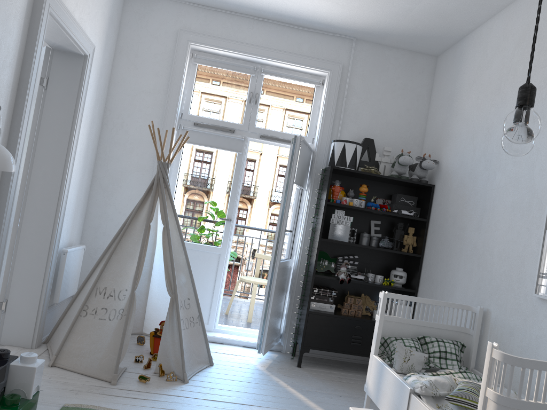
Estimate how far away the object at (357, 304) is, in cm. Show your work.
Edge pixels: (337, 306), (377, 304)
Actual size ≈ 35.0 cm
Size in pixels = sqrt((377 - 337)^2 + (306 - 304)^2) = 40 px
Focal length ≈ 470 px
Distance = focal length * actual size / size in pixels = 470 * 35.0 / 40 = 411.2 cm
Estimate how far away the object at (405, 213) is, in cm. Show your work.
Edge pixels: (393, 210), (417, 215)
Actual size ≈ 21.7 cm
Size in pixels = sqrt((417 - 393)^2 + (215 - 210)^2) = 25 px
Distance = focal length * actual size / size in pixels = 470 * 21.7 / 25 = 408.0 cm
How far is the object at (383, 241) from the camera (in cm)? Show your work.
Edge pixels: (369, 240), (400, 244)
Actual size ≈ 27.1 cm
Size in pixels = sqrt((400 - 369)^2 + (244 - 240)^2) = 31 px
Distance = focal length * actual size / size in pixels = 470 * 27.1 / 31 = 410.9 cm
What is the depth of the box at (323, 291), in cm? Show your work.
Edge pixels: (312, 290), (337, 293)
Actual size ≈ 21.3 cm
Size in pixels = sqrt((337 - 312)^2 + (293 - 290)^2) = 25 px
Distance = focal length * actual size / size in pixels = 470 * 21.3 / 25 = 400.4 cm
